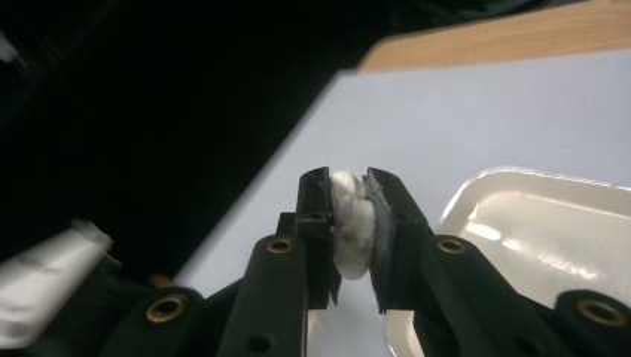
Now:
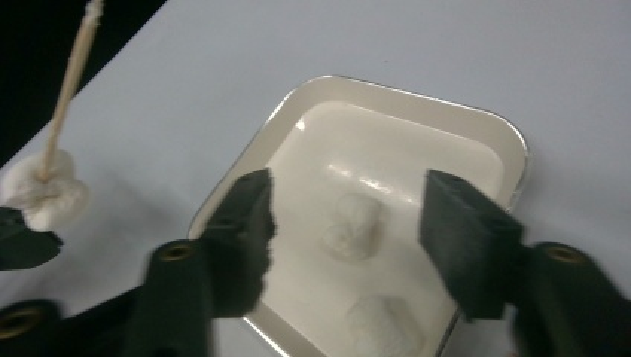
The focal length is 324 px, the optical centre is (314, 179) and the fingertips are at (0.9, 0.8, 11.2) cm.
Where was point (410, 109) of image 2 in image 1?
[597, 198]
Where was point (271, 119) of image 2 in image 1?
[449, 212]
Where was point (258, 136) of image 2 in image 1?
[438, 229]
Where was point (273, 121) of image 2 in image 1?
[450, 214]
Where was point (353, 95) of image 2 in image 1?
[530, 186]
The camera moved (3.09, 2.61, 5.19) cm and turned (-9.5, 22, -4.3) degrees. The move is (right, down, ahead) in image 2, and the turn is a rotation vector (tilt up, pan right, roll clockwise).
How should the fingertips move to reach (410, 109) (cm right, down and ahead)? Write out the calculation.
In image 1: (597, 198)
Lens distortion: small
With the camera's turn undone = (597, 198) rotated by (9.5, -22, 4.3) degrees = (426, 158)
Disparity in y = 158 - 109 = 49 px
Pixels from centre = 158 - 179 = -21 px
Depth = (focal length · move down - pixels from centre · move ahead) / disparity = (324 · 2.61 - (-21) · 5.19) / 49 = (845.64 - (-108.99)) / 49 = 954.63 / 49 = 19.5 cm
Right of the camera = (x - centre x) · depth / focal length = (410 - 314) · 19.5 / 324 = 5.8 cm
Down from the camera = (y - centre y) · depth / focal length = (109 - 179) · 19.5 / 324 = -4.2 cm
Offset = (right, down, depth) - fingertips = (5.8, -4.2, 19.5) - (0.9, 0.8, 11.2) = (4.9, -5.0, 8.3) cm
Between the fingers? no
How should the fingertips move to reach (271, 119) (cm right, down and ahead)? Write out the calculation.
In image 1: (449, 212)
Lens distortion: small
With the camera's turn undone = (449, 212) rotated by (9.5, -22, 4.3) degrees = (316, 162)
Disparity in x = 316 - 271 = 45 px
Pixels from centre = 316 - 314 = 2 px
Depth = (focal length · move right - pixels from centre · move ahead) / disparity = (324 · 3.09 - 2 · 5.19) / 45 = (1001.16 - 10.38) / 45 = 990.78 / 45 = 22.0 cm
Right of the camera = (x - centre x) · depth / focal length = (271 - 314) · 22.0 / 324 = -2.9 cm
Down from the camera = (y - centre y) · depth / focal length = (119 - 179) · 22.0 / 324 = -4.1 cm
Offset = (right, down, depth) - fingertips = (-2.9, -4.1, 22.0) - (0.9, 0.8, 11.2) = (-3.8, -4.9, 10.8) cm
Between the fingers? no
